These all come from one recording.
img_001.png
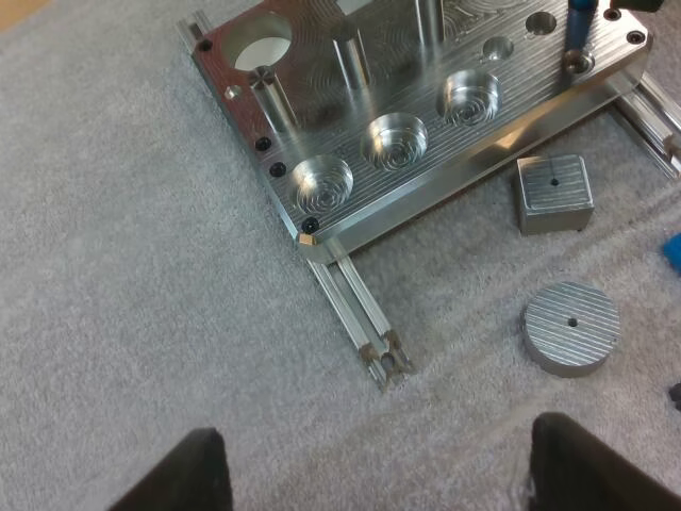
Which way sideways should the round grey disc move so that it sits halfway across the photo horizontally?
left
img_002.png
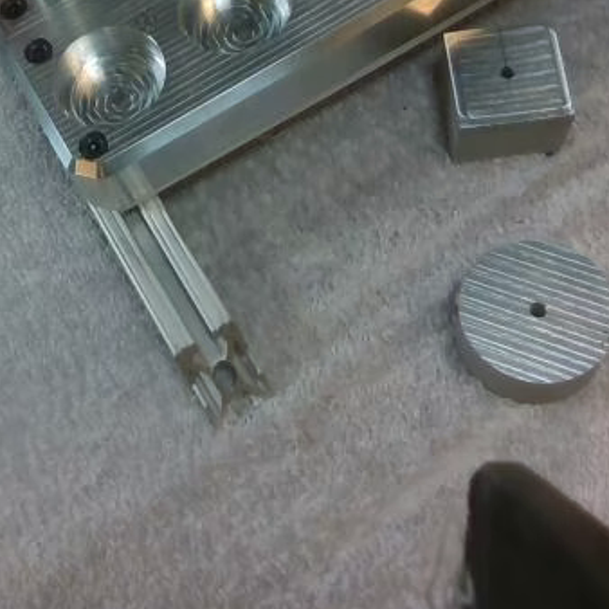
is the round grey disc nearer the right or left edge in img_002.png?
right
